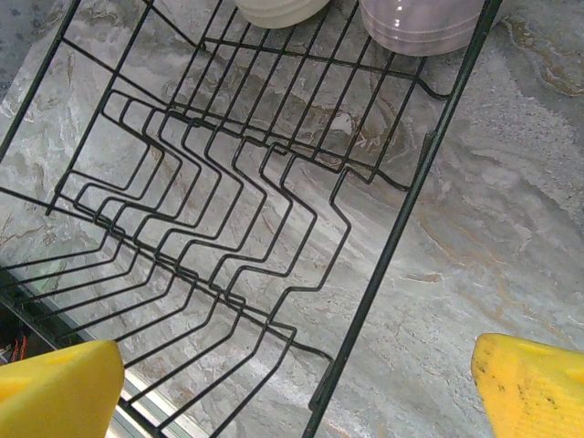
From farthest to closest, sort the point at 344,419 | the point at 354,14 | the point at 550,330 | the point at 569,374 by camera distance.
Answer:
the point at 354,14, the point at 344,419, the point at 550,330, the point at 569,374

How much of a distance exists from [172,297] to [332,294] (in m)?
0.159

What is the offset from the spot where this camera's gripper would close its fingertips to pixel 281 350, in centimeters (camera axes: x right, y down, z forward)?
(-1.1, 7.3, 19.9)

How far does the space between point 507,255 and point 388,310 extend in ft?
0.303

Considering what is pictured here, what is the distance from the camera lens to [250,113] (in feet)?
1.153

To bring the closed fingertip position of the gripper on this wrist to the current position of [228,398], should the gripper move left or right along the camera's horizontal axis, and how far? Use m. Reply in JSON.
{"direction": "left", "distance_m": 0.056}

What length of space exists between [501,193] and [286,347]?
0.661 feet

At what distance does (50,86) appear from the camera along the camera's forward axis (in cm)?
49.6

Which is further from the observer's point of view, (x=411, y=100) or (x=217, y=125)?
(x=217, y=125)

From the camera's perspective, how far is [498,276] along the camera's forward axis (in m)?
0.248

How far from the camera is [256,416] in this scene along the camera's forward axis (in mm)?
288

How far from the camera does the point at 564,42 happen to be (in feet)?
0.868

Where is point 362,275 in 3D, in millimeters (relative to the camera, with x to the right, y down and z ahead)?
(55, 44, 282)

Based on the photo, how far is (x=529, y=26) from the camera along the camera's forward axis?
0.906ft

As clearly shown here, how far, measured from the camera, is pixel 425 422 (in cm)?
24.4

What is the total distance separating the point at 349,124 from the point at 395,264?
12.8 cm

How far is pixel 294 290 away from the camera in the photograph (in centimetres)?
30.0

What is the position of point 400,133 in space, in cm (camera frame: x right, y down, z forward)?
(8.9, -7.1, 29.6)

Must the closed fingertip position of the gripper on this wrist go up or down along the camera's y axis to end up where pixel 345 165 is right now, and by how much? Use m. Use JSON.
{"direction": "up", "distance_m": 0.082}

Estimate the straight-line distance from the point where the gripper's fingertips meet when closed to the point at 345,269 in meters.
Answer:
0.199

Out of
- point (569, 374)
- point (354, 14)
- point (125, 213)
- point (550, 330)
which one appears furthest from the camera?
point (125, 213)

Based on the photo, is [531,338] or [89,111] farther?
[89,111]

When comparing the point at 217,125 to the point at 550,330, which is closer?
the point at 550,330

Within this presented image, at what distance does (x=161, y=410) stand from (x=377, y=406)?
192 mm

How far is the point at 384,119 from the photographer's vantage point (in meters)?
0.304

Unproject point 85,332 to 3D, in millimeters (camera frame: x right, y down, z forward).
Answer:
(-221, 120, 375)

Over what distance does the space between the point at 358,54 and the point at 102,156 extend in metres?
0.314
